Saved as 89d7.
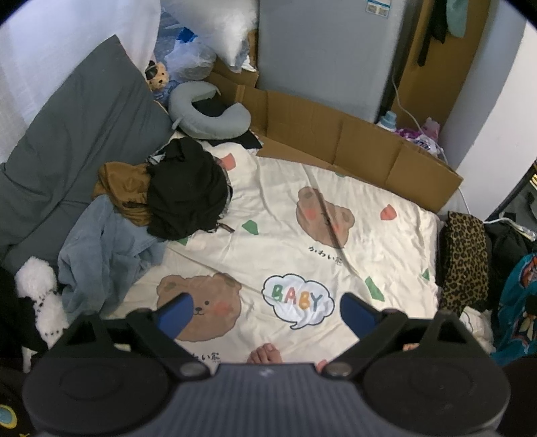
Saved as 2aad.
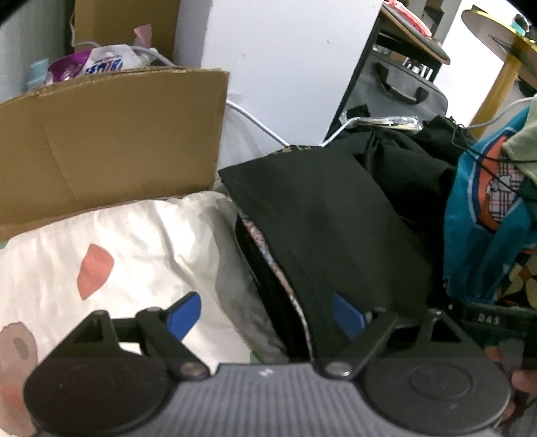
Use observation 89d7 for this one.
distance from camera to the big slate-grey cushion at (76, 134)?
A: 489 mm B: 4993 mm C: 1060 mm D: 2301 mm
A

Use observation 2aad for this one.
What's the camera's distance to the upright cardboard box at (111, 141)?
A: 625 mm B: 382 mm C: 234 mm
C

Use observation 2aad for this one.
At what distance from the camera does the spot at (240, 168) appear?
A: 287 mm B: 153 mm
A

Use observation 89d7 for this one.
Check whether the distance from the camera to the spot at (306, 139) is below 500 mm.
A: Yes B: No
B

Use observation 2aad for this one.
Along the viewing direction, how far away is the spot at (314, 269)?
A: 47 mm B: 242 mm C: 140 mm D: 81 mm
B

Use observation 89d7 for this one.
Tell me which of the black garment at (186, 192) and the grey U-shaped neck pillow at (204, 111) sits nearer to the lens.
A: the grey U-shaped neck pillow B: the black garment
B

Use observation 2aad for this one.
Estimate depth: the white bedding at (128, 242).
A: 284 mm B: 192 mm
A

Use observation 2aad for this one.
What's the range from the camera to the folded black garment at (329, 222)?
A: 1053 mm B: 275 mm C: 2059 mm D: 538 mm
B

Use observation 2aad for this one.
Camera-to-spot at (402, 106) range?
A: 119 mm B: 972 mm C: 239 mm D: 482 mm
D

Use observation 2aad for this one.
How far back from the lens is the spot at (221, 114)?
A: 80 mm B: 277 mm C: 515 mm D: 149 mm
B

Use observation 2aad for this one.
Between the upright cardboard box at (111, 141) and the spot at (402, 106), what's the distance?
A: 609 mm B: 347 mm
A

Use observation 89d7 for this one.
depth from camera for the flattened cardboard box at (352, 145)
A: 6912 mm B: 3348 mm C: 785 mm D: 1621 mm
C

